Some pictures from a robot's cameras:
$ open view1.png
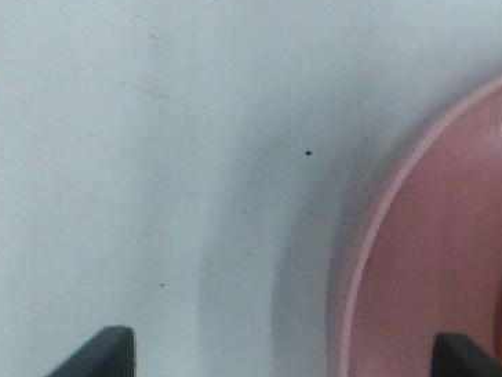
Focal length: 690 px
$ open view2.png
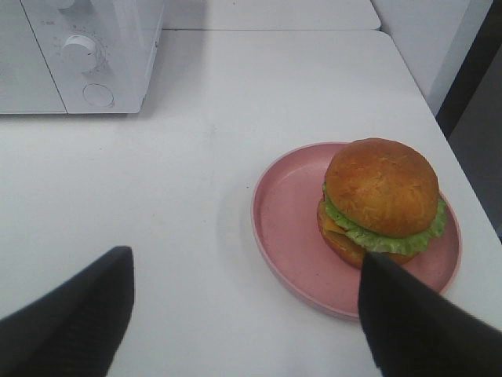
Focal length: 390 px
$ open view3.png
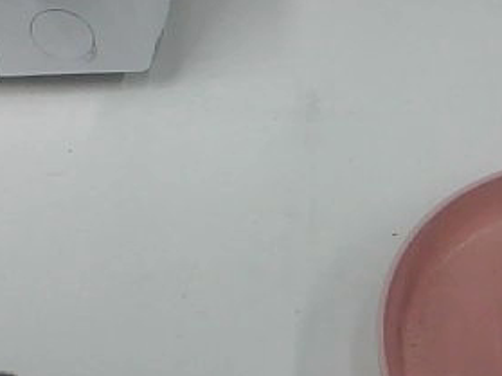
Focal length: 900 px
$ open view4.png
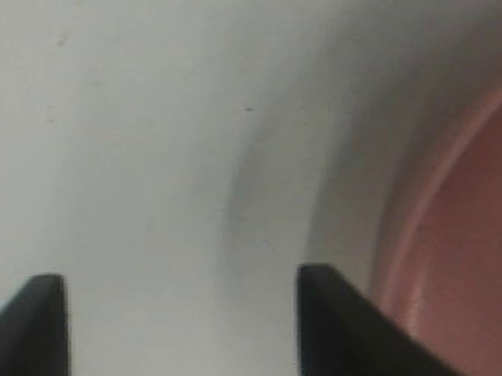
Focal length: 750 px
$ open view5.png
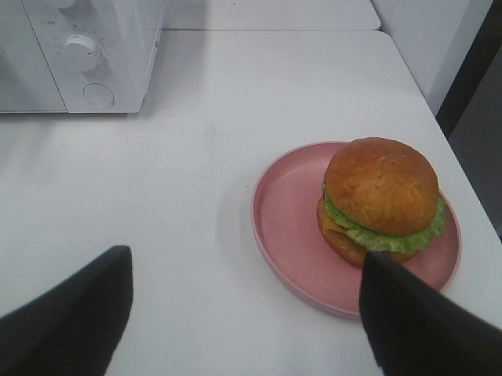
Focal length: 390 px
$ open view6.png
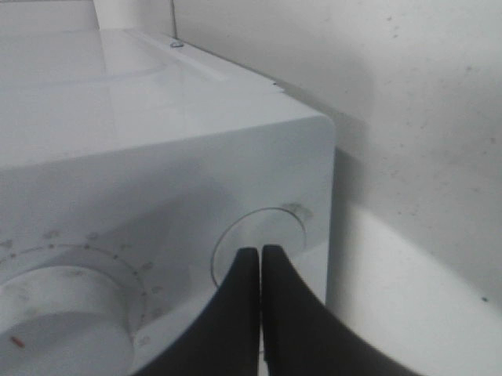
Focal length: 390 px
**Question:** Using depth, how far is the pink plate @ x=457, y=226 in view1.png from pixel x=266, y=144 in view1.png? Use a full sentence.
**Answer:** The real-world distance between the pink plate @ x=457, y=226 in view1.png and pixel x=266, y=144 in view1.png is approximately 7.5cm.

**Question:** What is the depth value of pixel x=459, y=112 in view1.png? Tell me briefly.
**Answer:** The camera is separated from pixel x=459, y=112 in view1.png by 21.3cm.

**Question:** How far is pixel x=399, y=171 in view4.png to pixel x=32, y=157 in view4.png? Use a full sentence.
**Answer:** In the real scene, pixel x=399, y=171 in view4.png and pixel x=32, y=157 in view4.png are separated by 9.9cm, point to point.

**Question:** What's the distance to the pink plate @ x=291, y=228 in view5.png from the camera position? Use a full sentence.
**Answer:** The picture puts the pink plate @ x=291, y=228 in view5.png at a depth of 41.6cm.

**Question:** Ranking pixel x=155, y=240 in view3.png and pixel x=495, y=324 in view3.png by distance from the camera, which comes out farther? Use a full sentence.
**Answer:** Of the two, pixel x=155, y=240 in view3.png and pixel x=495, y=324 in view3.png, the farther is pixel x=155, y=240 in view3.png.

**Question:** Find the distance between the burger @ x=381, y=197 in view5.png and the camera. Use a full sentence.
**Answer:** The burger @ x=381, y=197 in view5.png appears at a camera distance of 33.5cm.

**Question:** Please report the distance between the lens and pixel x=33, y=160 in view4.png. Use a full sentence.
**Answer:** Pixel x=33, y=160 in view4.png has a depth from the camera of 19.3cm.

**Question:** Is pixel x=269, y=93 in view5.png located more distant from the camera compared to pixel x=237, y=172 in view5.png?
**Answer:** yes

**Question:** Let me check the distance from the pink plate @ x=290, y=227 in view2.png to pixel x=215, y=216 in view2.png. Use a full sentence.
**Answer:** The straight-line distance between the pink plate @ x=290, y=227 in view2.png and pixel x=215, y=216 in view2.png is 8.2cm.

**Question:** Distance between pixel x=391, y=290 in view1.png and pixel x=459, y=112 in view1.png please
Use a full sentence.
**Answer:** A string stretched from pixel x=391, y=290 in view1.png to pixel x=459, y=112 in view1.png would measure 6.5cm.

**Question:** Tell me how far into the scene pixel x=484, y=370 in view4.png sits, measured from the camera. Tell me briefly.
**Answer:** The scene depth at pixel x=484, y=370 in view4.png is 22.3cm.

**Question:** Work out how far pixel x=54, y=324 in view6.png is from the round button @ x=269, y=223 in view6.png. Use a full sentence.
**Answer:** Pixel x=54, y=324 in view6.png and the round button @ x=269, y=223 in view6.png sit about 6.5cm from each other.

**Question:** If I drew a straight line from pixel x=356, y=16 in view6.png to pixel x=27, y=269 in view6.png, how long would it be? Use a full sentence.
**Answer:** The straight-line distance between pixel x=356, y=16 in view6.png and pixel x=27, y=269 in view6.png is 13.0cm.

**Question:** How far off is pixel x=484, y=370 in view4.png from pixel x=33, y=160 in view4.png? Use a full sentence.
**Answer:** Pixel x=484, y=370 in view4.png lies at a distance from pixel x=33, y=160 in view4.png of about 13.6cm.

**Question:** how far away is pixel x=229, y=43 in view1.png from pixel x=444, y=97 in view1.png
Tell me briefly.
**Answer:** Pixel x=444, y=97 in view1.png and pixel x=229, y=43 in view1.png are 8.0cm apart.

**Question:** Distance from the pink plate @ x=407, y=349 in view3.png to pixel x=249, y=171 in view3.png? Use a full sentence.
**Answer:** The segment joining pixel x=249, y=171 in view3.png and the pink plate @ x=407, y=349 in view3.png has a length of 13.7cm.

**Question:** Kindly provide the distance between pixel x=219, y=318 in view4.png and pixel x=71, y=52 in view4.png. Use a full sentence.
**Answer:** Taking depth into account, pixel x=219, y=318 in view4.png and pixel x=71, y=52 in view4.png are 8.2cm apart.

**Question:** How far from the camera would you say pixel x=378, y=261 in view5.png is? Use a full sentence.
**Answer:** The distance between the lens and pixel x=378, y=261 in view5.png is 11.1cm.

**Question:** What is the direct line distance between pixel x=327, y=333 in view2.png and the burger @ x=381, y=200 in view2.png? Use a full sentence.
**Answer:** The vector from pixel x=327, y=333 in view2.png to the burger @ x=381, y=200 in view2.png has a length of 12.6cm.

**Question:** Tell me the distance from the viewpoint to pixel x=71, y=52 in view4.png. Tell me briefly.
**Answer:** The camera is separated from pixel x=71, y=52 in view4.png by 18.9cm.

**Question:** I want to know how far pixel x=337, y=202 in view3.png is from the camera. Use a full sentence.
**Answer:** The estimated depth of pixel x=337, y=202 in view3.png from the camera is 45.6cm.

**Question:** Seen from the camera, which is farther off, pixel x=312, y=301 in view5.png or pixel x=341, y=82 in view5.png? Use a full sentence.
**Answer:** Out of pixel x=312, y=301 in view5.png and pixel x=341, y=82 in view5.png, the one further from the camera is pixel x=341, y=82 in view5.png.

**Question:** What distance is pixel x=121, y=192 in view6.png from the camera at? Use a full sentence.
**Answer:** The range from the camera to pixel x=121, y=192 in view6.png is 10.1cm.

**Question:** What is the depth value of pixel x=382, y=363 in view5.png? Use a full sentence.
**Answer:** From the look of it, pixel x=382, y=363 in view5.png is 10.7cm from the camera.

